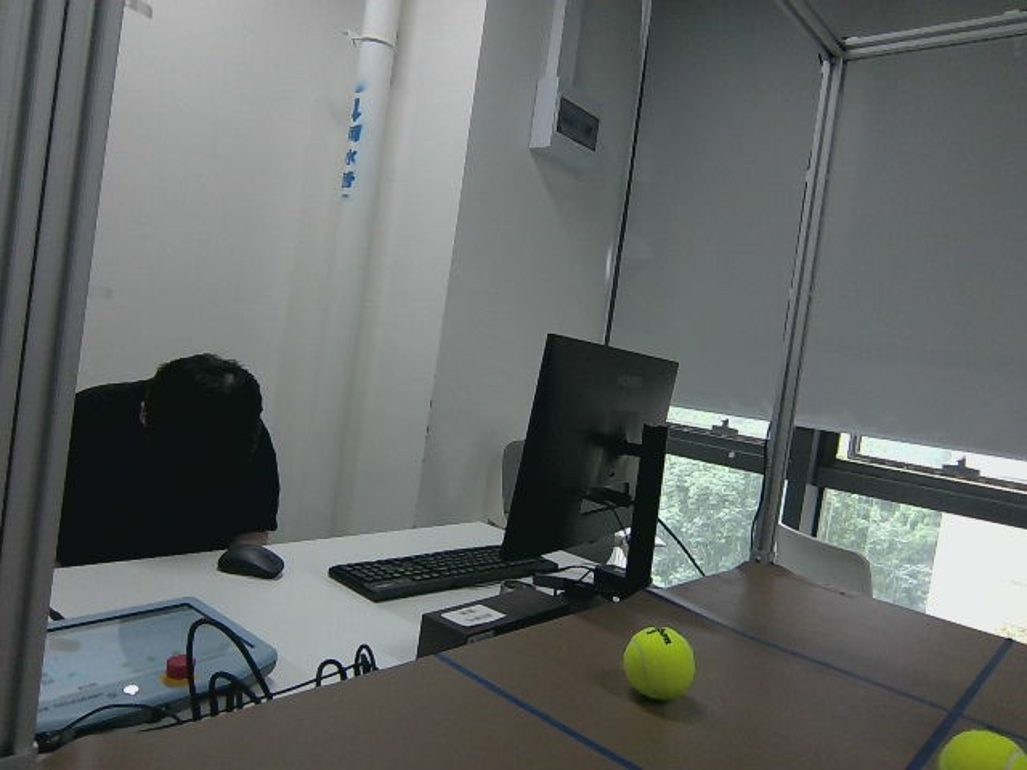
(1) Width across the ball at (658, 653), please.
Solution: 68 millimeters
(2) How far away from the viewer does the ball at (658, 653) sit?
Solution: 714 millimeters
